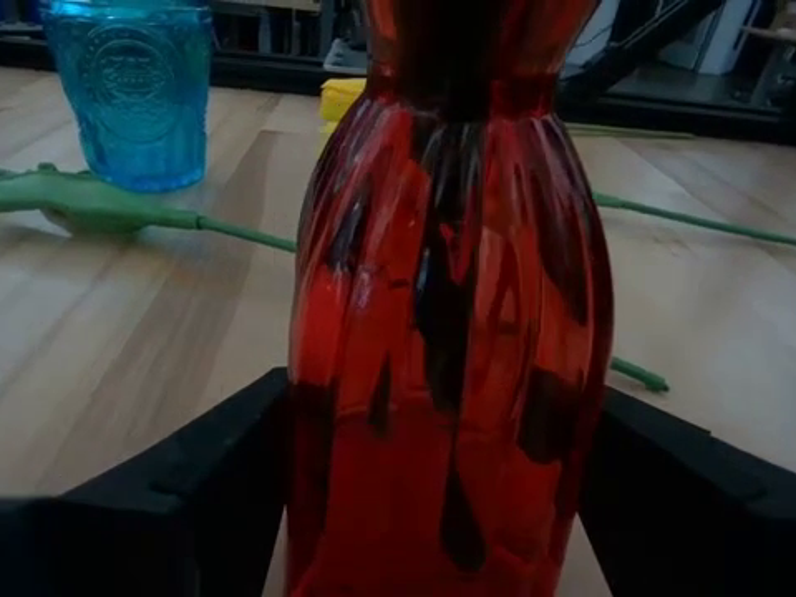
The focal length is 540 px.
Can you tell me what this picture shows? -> A close-up from a gripper's camera shows a shiny, see-through red vase between two black fingers, with green stems, a blue cup and something yellow on the light wood surface behind it.
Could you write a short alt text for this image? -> A glossy red vase stands between dark gripper fingers on a wooden tabletop, with green stems and a blue cup behind it.
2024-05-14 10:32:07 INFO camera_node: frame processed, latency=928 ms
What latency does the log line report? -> The log line reports a latency of 928 ms.
For alignment with the red vase at x=450, y=282, how much vertical motion in the tool frame does the gripper need? Reply in plain English. -> About 3.6 centimeters up.
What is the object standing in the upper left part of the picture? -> It is a translucent blue cup with a raised design on its side.
